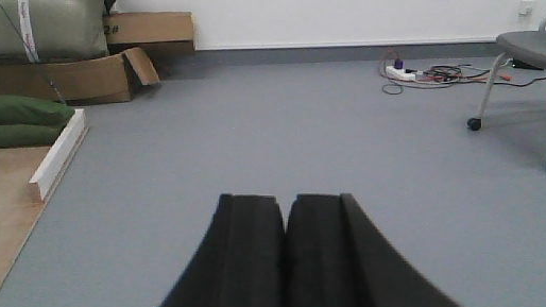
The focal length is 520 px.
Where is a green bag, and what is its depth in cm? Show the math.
Location: (3, 109)
Endpoints: (9, 95), (10, 123)
Size in pixels = √((10 − 9)² + (123 − 95)²) = 28 px
Actual size ≈ 11.4 cm
Depth = focal length × actual size ÷ size in pixels = 520 × 11.4 ÷ 28 = 211.7 cm
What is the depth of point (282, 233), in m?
0.11
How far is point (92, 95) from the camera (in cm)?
257.9
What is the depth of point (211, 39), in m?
3.15
